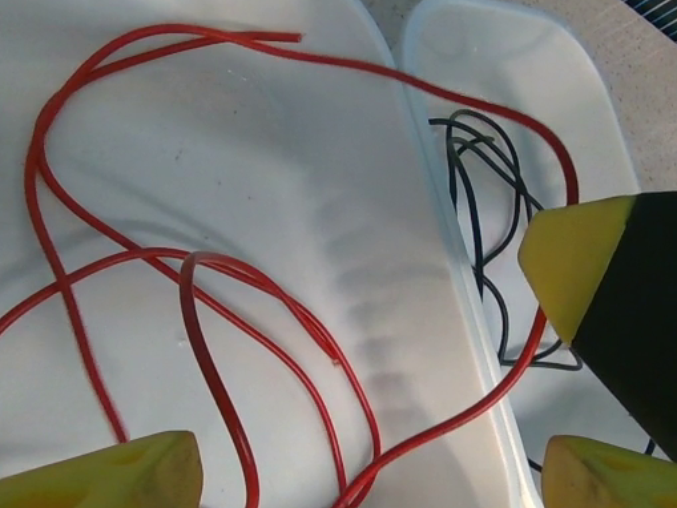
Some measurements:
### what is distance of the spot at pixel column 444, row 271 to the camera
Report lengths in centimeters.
About 18.4 centimeters.

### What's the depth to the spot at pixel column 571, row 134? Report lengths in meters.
About 0.303 meters.

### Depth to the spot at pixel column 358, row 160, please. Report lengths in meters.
About 0.205 meters.

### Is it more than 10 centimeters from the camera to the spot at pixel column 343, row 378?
Yes.

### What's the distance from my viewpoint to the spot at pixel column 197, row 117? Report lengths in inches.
About 8.3 inches.

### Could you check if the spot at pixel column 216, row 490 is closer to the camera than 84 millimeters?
No.

